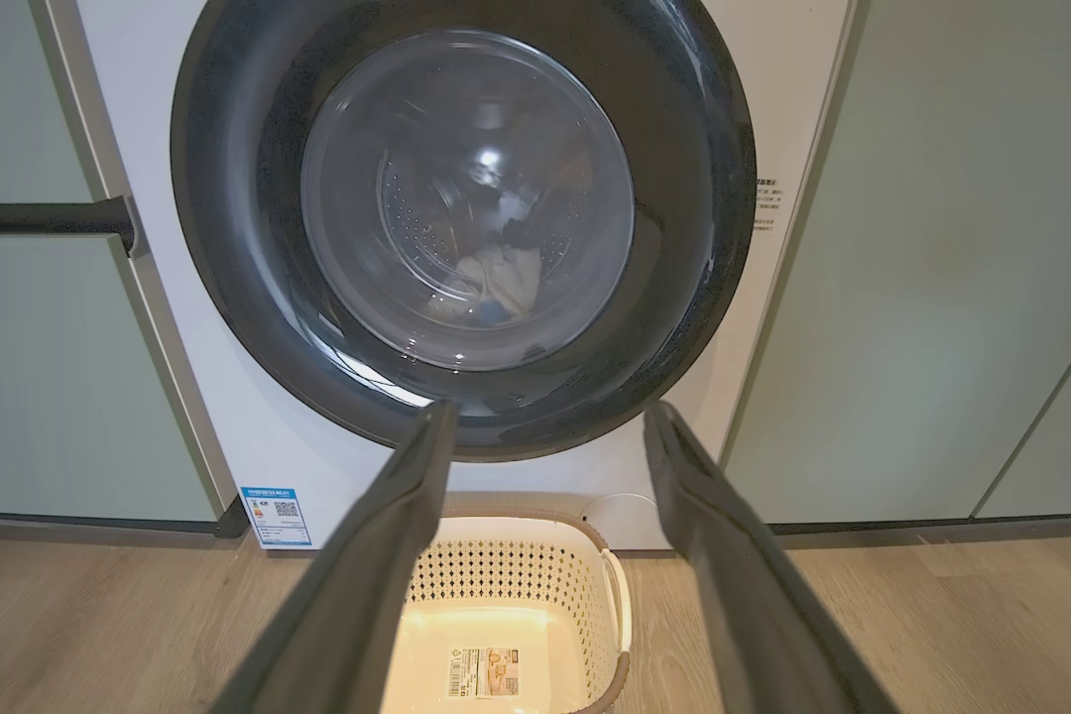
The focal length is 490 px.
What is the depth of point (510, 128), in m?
0.41
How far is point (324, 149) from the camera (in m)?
0.41
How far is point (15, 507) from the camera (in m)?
0.62
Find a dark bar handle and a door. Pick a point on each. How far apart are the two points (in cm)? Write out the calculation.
Dark bar handle: at (19, 217), depth ≈ 42.2 cm
Door: at (701, 197), depth ≈ 39.4 cm
Difference across the image ≈ 61.3 cm
Depth difference = 42.2 - 39.4 = 2.8 cm
Total distance = √(difference across the image² + depth difference²) = √(61.3² + 2.8²) = 61.4 cm
